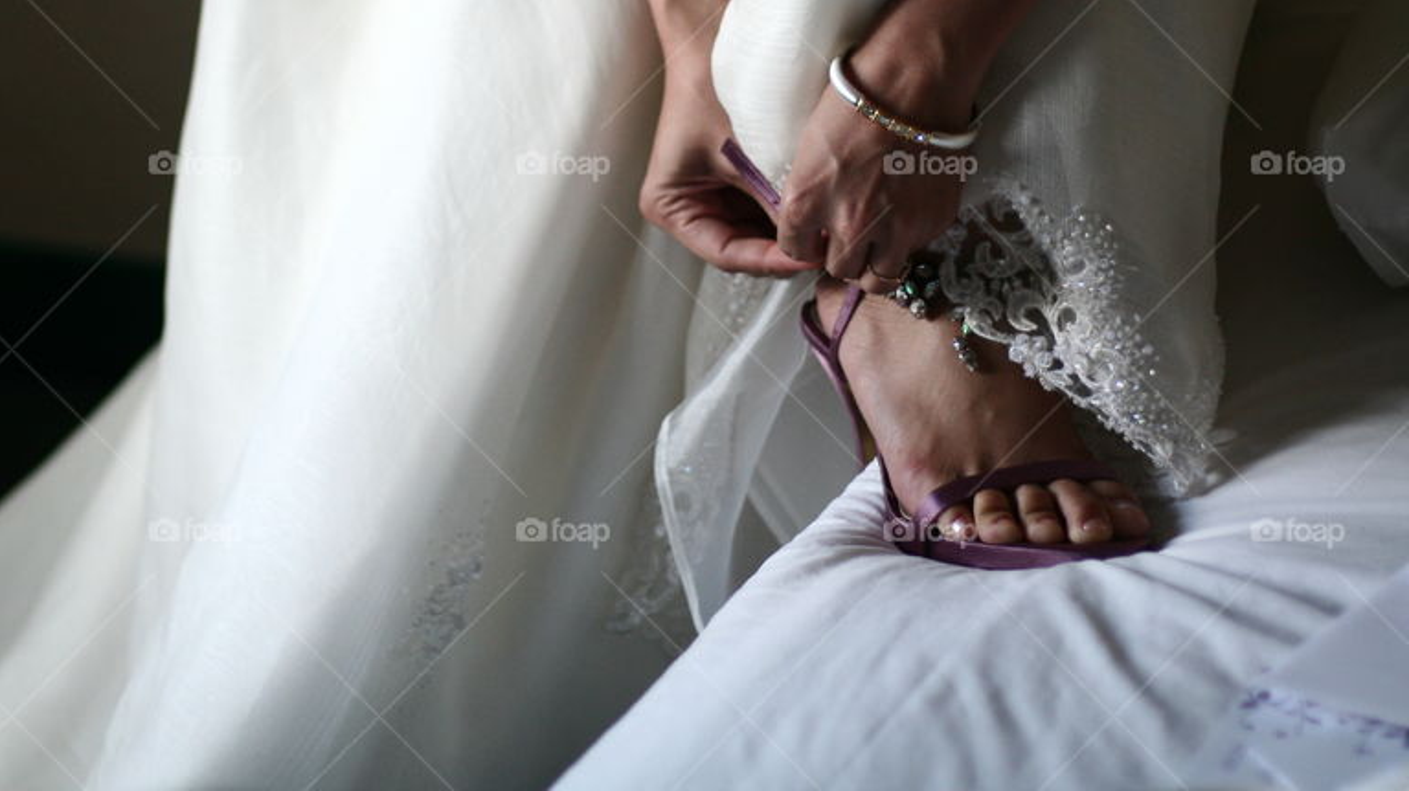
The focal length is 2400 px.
[request] Let me know the depth of the purple sandal. I need it in cm.
[reply] 100
[request] Let me know the depth of the beaded bracelet. I need it in cm.
[reply] 98
[request] Let me know the depth of the spot at (x=375, y=496). I need it in cm.
[reply] 105
[request] Let me know the depth of the spot at (x=462, y=32). I need it in cm.
[reply] 108
